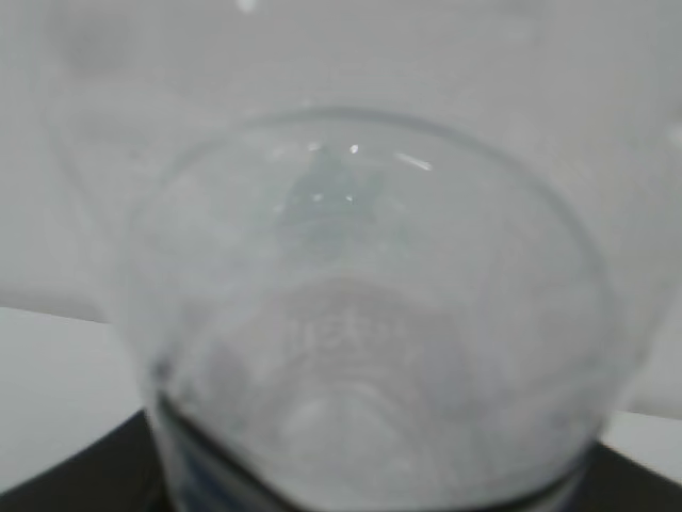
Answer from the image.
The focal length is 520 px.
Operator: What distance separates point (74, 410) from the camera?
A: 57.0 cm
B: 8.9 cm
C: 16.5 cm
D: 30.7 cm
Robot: D
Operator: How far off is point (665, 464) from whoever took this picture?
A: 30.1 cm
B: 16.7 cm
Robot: A
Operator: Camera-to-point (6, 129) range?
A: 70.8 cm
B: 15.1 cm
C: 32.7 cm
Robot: C
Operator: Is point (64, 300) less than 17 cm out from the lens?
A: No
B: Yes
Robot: A
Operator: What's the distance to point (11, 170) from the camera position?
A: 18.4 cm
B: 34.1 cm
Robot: B
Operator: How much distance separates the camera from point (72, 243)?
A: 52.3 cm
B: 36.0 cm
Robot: B
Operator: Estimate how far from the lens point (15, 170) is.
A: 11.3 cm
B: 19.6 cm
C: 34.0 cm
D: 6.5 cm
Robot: C
